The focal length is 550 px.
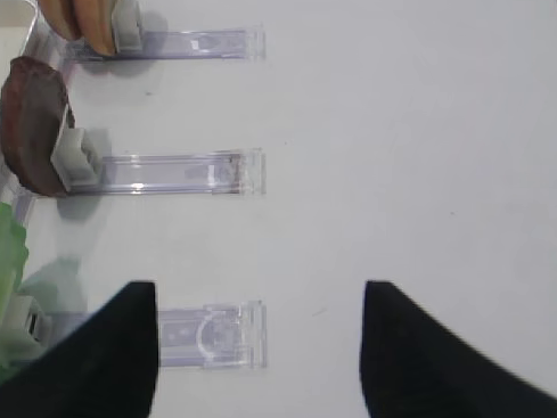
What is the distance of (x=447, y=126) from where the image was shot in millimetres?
431

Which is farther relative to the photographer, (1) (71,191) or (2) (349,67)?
(2) (349,67)

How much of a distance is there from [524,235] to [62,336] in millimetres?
300

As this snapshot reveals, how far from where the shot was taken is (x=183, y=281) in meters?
0.35

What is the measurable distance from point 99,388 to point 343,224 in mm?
307

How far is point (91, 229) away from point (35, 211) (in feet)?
0.15

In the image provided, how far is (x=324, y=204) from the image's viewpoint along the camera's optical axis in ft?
1.28

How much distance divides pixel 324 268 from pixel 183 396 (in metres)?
0.12

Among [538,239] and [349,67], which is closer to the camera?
[538,239]

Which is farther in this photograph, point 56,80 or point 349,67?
point 349,67

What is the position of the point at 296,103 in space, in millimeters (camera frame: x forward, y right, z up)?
(449, 15, 86)

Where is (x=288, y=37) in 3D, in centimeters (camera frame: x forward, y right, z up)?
(49.8, 0.9, 15.4)

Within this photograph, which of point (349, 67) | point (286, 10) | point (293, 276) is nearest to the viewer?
point (293, 276)

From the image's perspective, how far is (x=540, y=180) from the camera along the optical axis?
0.40m

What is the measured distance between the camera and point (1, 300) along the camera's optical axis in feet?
0.96

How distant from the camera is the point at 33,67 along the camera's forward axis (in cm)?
34.2

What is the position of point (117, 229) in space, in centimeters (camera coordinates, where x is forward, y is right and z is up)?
(37.9, -11.0, -1.4)

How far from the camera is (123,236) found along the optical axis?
0.38 m

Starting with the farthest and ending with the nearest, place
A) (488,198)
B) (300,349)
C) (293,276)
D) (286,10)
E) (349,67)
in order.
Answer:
1. (286,10)
2. (349,67)
3. (488,198)
4. (293,276)
5. (300,349)

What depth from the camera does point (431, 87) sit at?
0.46 m

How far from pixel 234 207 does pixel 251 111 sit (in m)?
0.10

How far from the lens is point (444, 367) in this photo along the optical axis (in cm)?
8.3

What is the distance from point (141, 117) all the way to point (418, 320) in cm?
37.9
